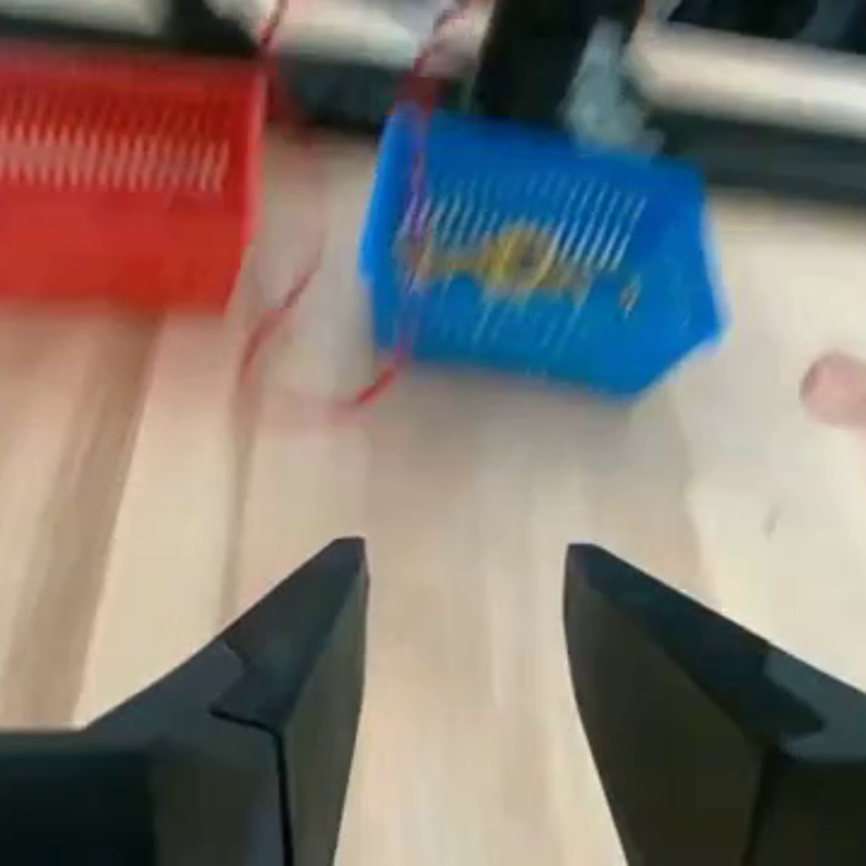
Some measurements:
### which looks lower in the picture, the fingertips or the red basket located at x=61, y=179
the fingertips

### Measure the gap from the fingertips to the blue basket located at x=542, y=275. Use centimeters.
30.9

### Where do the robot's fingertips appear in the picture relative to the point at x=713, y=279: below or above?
below

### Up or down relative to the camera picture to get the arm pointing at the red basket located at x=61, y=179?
up

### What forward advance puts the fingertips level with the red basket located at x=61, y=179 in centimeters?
31.3

